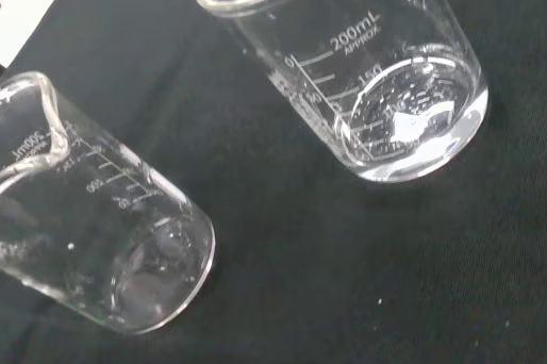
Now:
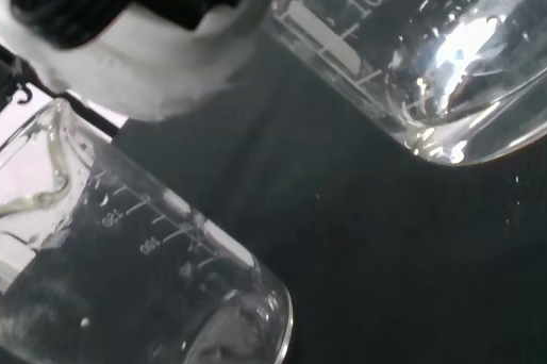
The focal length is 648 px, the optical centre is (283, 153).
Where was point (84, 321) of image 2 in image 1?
[70, 245]
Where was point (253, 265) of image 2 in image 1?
[186, 202]
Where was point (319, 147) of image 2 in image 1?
[226, 104]
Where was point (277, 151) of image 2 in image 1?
[187, 103]
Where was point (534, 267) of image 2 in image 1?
[386, 206]
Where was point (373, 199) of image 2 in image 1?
[273, 151]
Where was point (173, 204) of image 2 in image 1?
[129, 157]
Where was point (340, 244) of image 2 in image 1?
[248, 185]
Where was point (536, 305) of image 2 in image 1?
[387, 231]
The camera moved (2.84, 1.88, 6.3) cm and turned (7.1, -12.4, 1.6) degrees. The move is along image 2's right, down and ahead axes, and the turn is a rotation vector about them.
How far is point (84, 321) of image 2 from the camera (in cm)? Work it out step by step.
In image 1: (70, 245)
Lens distortion: small
With the camera's turn undone = (70, 245) rotated by (-7.1, 12.4, -1.6) degrees = (218, 327)
Parallax in x = 218 - 84 = 134 px
Pixels from centre = 218 - 283 = -65 px
Depth = (focal length * move right - pixels from centre * move ahead) / parallax = (648 * 2.84 - (-65) * 6.3) / 134 = (1840.32 - (-409.5)) / 134 = 2249.82 / 134 = 16.8 cm
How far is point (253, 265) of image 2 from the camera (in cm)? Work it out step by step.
In image 1: (186, 202)
Lens distortion: small
With the camera's turn undone = (186, 202) rotated by (-7.1, 12.4, -1.6) degrees = (329, 284)
Parallax in x = 329 - 253 = 76 px
Pixels from centre = 329 - 283 = 46 px
Depth = (focal length * move right - pixels from centre * move ahead) / parallax = (648 * 2.84 - 46 * 6.3) / 76 = (1840.32 - 289.8) / 76 = 1550.52 / 76 = 20.4 cm
